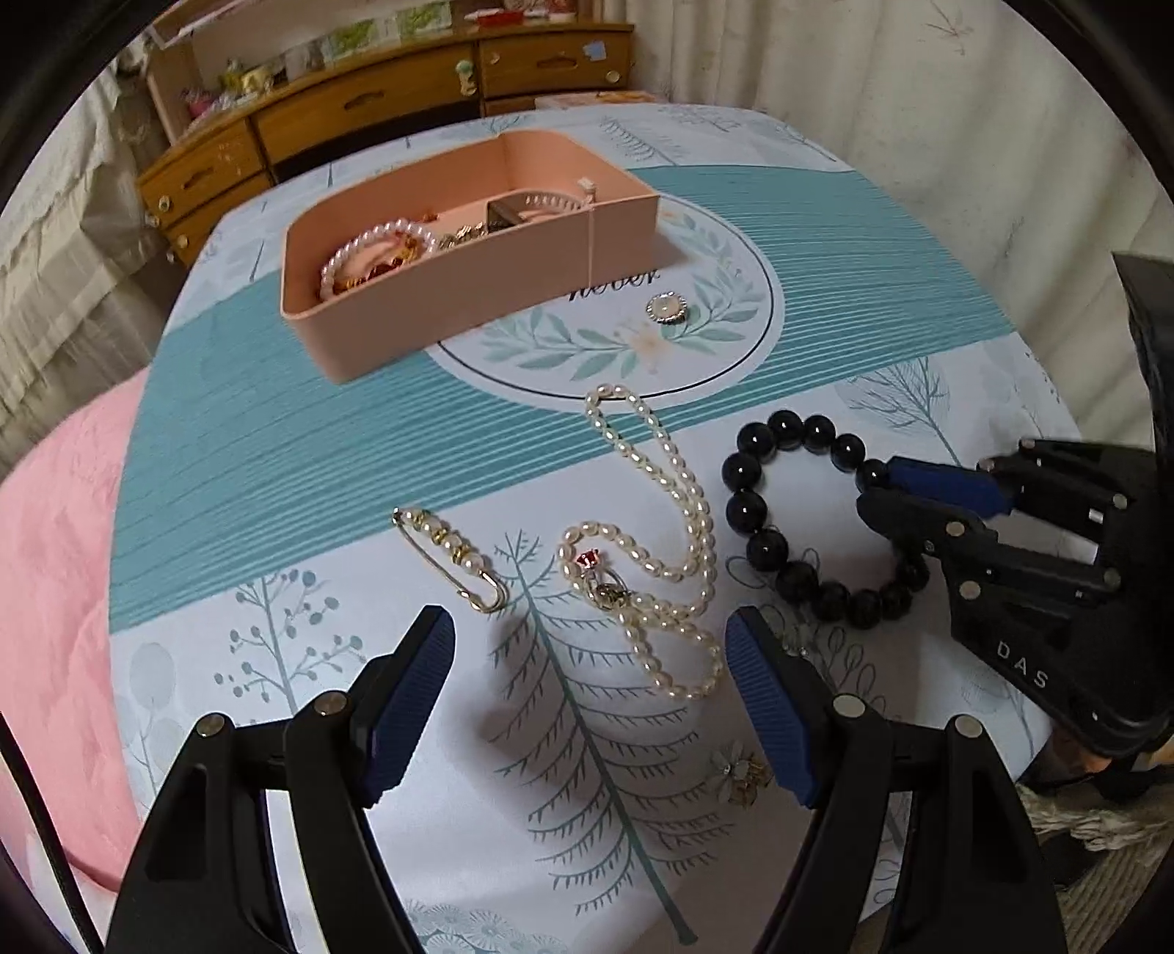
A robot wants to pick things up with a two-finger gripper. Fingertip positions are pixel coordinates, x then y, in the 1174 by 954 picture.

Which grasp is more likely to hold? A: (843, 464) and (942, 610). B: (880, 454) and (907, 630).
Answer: B

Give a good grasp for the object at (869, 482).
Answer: [[745, 585], [850, 432]]

